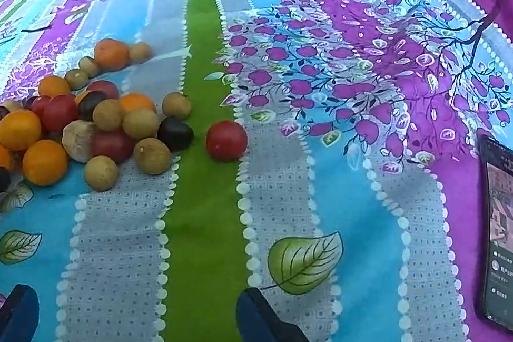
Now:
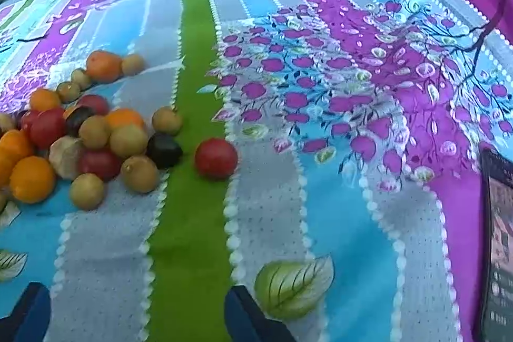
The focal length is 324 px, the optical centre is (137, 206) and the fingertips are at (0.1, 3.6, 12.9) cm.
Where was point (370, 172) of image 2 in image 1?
[373, 155]
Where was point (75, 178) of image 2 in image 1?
[88, 160]
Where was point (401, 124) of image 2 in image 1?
[402, 110]
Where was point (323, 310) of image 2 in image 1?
[334, 281]
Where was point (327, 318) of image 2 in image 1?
[338, 288]
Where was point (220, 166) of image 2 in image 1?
[231, 148]
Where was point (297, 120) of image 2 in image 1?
[303, 106]
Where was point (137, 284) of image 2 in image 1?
[153, 261]
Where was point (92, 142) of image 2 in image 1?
[106, 124]
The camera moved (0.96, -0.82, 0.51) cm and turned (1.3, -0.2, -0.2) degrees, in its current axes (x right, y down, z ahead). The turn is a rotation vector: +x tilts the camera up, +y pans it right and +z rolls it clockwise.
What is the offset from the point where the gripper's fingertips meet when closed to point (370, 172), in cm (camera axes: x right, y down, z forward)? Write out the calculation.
Same point in image 1: (373, 155)
Lens distortion: too large to triangulate
Estimated depth ≈ 16.7 cm
Right of the camera ≈ 14.9 cm
Down from the camera ≈ -2.2 cm
Offset = (right, down, depth) − fingertips = (14.9, -2.2, 16.7) − (0.1, 3.6, 12.9) = (14.8, -5.8, 3.8) cm
Would closing now pinch that exact spot? no
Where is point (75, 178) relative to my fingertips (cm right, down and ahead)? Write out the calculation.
Same point in image 1: (88, 160)
Lens distortion: small
With the camera's turn undone = (88, 160) rotated by (-1.3, 0.2, 0.2) degrees = (89, 167)
Shift in x = 89 − 75 = 14 px
Pixels from centre = 89 − 137 = -48 px
Depth = (focal length × move right − pixels from centre × move ahead) ÷ shift = (324 × 0.96 − (-48) × 0.51) ÷ 14 = (311.04 − (-24.48)) ÷ 14 = 335.52 ÷ 14 = 24.0 cm
Right of the camera = (x − centre x) × depth ÷ focal length = (75 − 137) × 24.0 ÷ 324 = -4.6 cm
Down from the camera = (y − centre y) × depth ÷ focal length = (178 − 206) × 24.0 ÷ 324 = -2.1 cm
Offset = (right, down, depth) − fingertips = (-4.6, -2.1, 24.0) − (0.1, 3.6, 12.9) = (-4.7, -5.7, 11.1) cm
Would closing now pinch that exact spot? no
